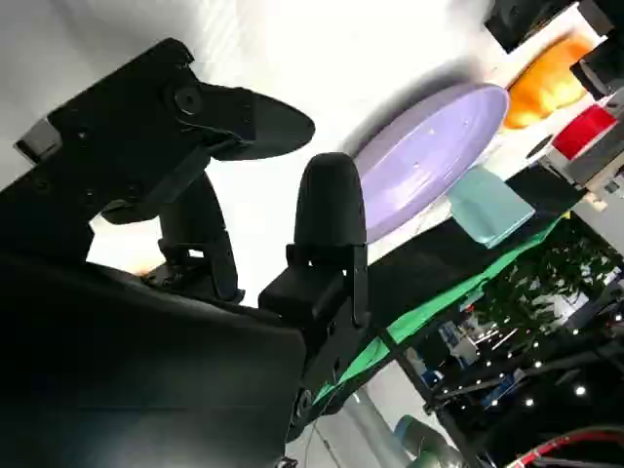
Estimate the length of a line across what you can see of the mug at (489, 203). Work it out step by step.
True size: about 8.2 cm
Opposite edges: (463, 229), (507, 186)
Apparent size = sqrt((507 - 463)^2 + (229 - 186)^2) = 62 px
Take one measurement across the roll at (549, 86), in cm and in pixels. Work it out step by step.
True size: about 5.3 cm
Opposite edges: (530, 62), (564, 106)
Apparent size = sqrt((564 - 530)^2 + (106 - 62)^2) = 56 px
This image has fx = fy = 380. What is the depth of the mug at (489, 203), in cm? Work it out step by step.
Distance = focal length * true size / apparent size = 380 * 8.2 / 62 = 50.3 cm
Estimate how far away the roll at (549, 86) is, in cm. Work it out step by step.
Distance = focal length * true size / apparent size = 380 * 5.3 / 56 = 36.0 cm
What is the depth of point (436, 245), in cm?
99.3
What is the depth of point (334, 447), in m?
1.677
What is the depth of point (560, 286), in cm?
406.0
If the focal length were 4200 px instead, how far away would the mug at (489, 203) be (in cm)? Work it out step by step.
Distance = focal length * true size / apparent size = 4200 * 8.2 / 62 = 555.5 cm
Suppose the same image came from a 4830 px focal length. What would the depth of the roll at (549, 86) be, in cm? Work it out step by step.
Distance = focal length * true size / apparent size = 4830 * 5.3 / 56 = 457.1 cm
